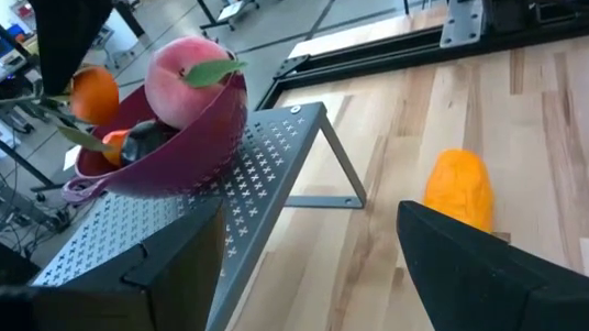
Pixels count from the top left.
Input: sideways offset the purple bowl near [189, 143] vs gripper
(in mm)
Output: Left 69 millimeters
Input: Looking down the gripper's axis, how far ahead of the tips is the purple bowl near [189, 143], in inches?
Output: 4.7 inches
